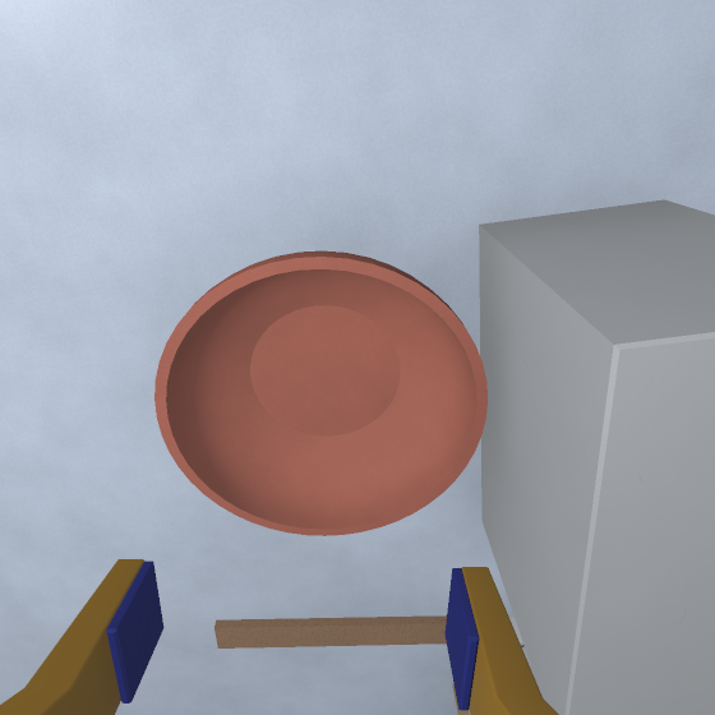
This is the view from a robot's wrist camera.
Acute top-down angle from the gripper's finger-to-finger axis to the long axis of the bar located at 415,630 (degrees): 0°
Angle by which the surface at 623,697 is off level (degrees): 0°
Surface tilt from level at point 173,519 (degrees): 0°
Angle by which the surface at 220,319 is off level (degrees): 46°
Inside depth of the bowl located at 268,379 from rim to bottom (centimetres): 3.0 cm
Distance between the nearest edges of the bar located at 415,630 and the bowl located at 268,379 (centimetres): 10.3 cm
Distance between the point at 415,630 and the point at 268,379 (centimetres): 17.6 cm
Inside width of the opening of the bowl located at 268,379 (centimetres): 10.7 cm
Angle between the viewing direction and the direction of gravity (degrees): 28°
